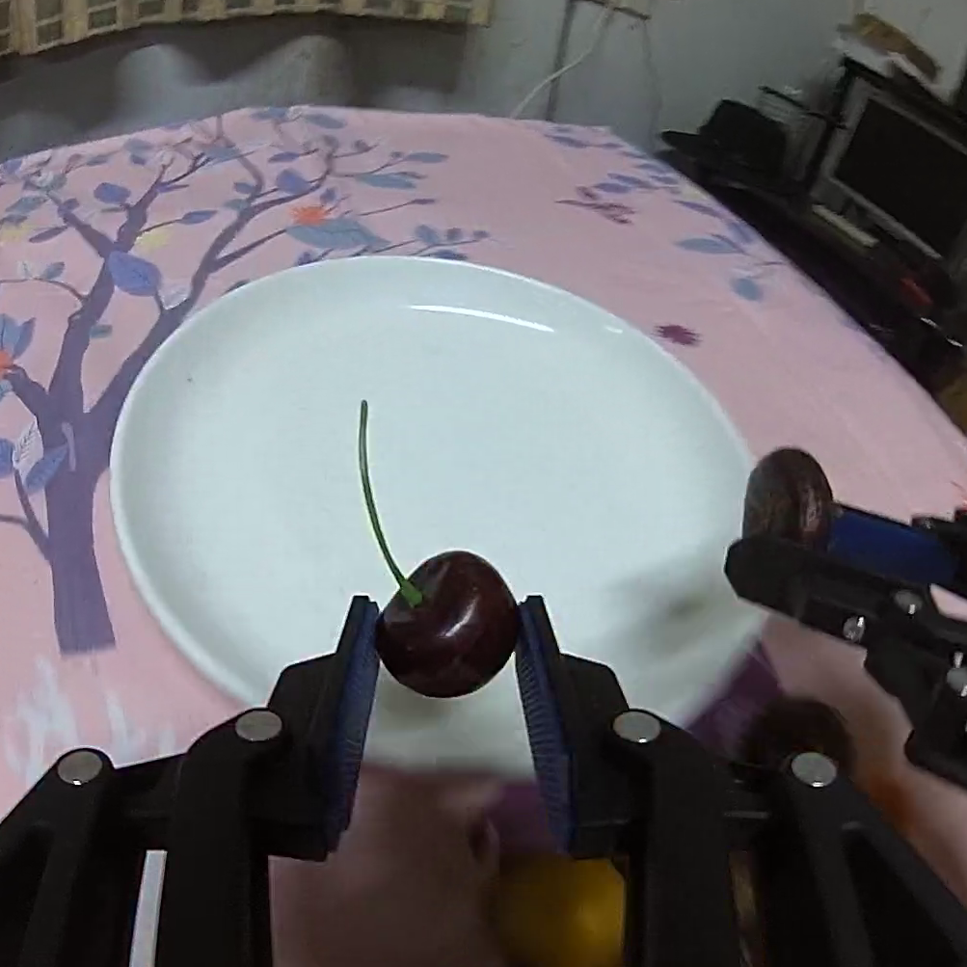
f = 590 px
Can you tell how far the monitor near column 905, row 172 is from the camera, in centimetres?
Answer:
95.2cm
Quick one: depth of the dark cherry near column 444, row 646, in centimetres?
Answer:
11.0cm
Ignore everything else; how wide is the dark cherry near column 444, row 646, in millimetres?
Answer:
30mm
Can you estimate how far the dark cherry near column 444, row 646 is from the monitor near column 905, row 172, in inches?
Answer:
61.6in
